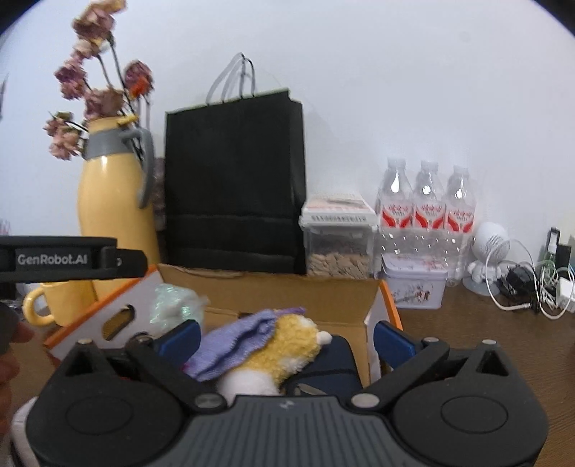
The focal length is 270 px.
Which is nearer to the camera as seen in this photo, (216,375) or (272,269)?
(216,375)

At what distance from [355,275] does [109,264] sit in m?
0.340

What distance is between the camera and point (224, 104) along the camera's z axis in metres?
0.379

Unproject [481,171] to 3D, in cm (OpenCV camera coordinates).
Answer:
(37.3, -17.0, 39.5)

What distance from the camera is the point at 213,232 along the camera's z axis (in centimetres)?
45.4

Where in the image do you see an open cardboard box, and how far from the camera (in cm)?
(273,284), 34.3 cm

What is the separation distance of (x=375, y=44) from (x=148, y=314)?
60.3cm

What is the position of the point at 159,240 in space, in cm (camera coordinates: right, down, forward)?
(-25.6, -3.8, 48.9)

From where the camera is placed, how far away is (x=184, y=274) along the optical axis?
367mm

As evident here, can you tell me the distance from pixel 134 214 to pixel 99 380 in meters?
0.372

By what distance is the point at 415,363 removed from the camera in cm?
7.1

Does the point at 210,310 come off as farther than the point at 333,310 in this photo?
Yes

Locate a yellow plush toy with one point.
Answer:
(284, 348)

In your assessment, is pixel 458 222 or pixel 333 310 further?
pixel 458 222

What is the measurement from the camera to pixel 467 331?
30.7 cm

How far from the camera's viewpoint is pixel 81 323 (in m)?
0.223

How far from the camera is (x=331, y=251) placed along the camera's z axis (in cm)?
39.9

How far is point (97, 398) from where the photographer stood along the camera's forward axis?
0.046 m

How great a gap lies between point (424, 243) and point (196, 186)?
16.27 inches
